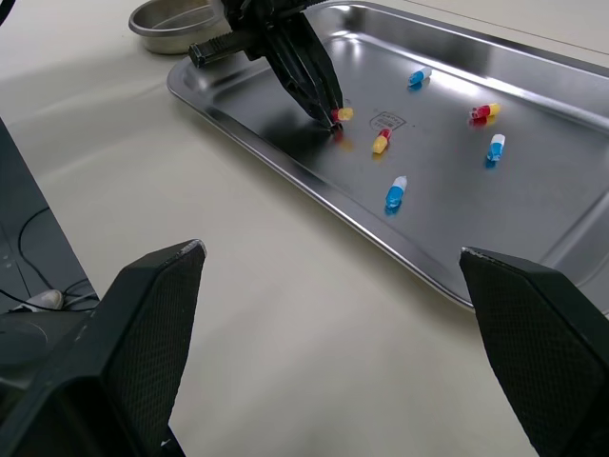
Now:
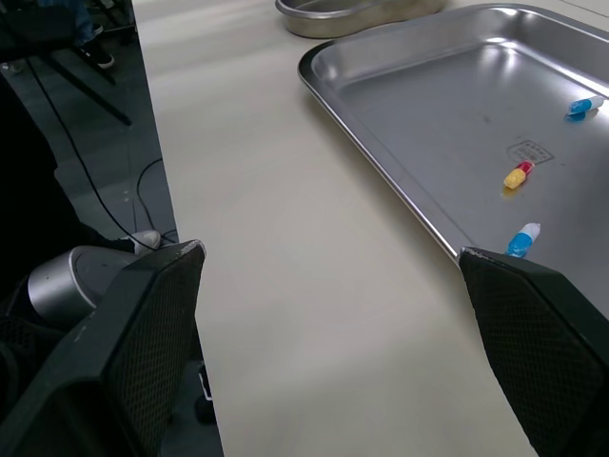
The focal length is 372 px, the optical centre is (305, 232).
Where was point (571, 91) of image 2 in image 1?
[407, 67]
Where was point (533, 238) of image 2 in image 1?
[403, 188]
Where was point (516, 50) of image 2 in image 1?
[358, 40]
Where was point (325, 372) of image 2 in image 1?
[260, 346]
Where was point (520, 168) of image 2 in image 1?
[382, 134]
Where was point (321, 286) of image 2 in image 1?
[238, 275]
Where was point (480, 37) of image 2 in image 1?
[327, 33]
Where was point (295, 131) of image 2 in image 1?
[180, 145]
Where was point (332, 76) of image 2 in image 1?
[203, 87]
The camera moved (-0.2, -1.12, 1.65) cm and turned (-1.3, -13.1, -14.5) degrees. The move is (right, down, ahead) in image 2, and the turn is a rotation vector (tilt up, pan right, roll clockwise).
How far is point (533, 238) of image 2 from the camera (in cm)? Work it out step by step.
In image 1: (403, 188)
Lens distortion: small
Corrected for the turn = (403, 188) rotated by (1.3, 13.1, 14.5) degrees = (511, 215)
Shift in y = 215 − 238 = -23 px
Pixels from centre = 215 − 232 = -17 px
Depth = (focal length × move down − pixels from centre × move ahead) / shift = (372 × (-1.12) − (-17) × 1.65) / (-23) = (-416.64 − (-28.05)) / (-23) = -388.59 / (-23) = 16.9 cm
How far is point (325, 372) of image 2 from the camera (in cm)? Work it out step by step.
In image 1: (260, 346)
Lens distortion: small
Corrected for the turn = (260, 346) rotated by (1.3, 13.1, 14.5) degrees = (319, 332)
Shift in y = 332 − 372 = -40 px
Pixels from centre = 332 − 232 = 100 px
Depth = (focal length × move down − pixels from centre × move ahead) / shift = (372 × (-1.12) − 100 × 1.65) / (-40) = (-416.64 − 165) / (-40) = -581.64 / (-40) = 14.5 cm
